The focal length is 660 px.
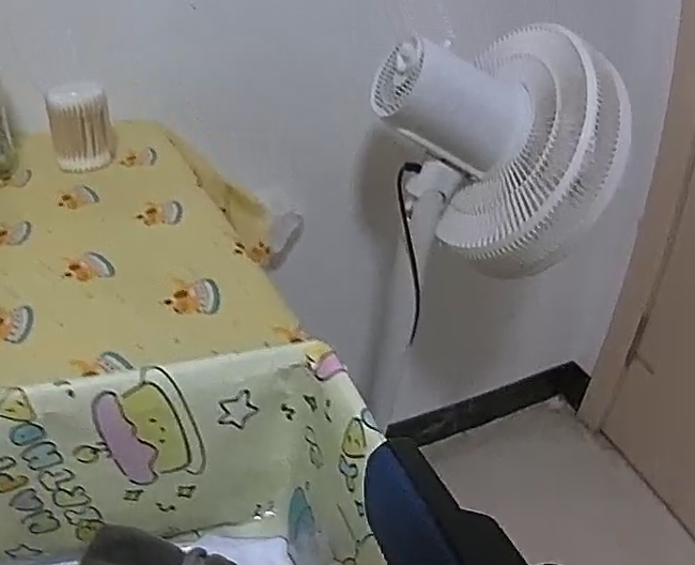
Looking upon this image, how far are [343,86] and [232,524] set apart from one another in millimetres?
632

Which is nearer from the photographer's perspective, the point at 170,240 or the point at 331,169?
the point at 170,240

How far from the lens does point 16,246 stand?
43.5cm

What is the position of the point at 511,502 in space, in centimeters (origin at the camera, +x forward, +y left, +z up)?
(119.4, -33.4, -40.8)

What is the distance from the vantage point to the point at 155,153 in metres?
0.588

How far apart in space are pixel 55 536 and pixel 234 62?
1.953 ft

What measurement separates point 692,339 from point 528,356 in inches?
13.28

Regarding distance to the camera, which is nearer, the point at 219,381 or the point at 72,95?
the point at 219,381

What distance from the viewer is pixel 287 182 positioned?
81.0cm

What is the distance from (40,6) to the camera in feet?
1.847

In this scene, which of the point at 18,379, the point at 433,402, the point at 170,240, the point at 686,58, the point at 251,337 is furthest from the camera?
the point at 433,402

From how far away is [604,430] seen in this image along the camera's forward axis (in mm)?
1341

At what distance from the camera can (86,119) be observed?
0.531 metres

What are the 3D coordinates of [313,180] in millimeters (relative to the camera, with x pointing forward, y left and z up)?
(828, 41, 128)

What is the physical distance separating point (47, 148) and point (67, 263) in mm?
238

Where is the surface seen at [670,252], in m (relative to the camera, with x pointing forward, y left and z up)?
(1.109, -0.605, 0.051)

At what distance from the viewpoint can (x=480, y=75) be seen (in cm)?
65.4

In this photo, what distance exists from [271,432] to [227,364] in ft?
0.111

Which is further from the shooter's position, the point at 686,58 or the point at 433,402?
the point at 433,402

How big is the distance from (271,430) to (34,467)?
0.269ft

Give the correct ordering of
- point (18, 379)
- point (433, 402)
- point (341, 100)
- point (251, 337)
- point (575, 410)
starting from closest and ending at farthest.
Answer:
point (18, 379), point (251, 337), point (341, 100), point (433, 402), point (575, 410)

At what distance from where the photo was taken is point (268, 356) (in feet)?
0.705

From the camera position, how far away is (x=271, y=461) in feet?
0.763
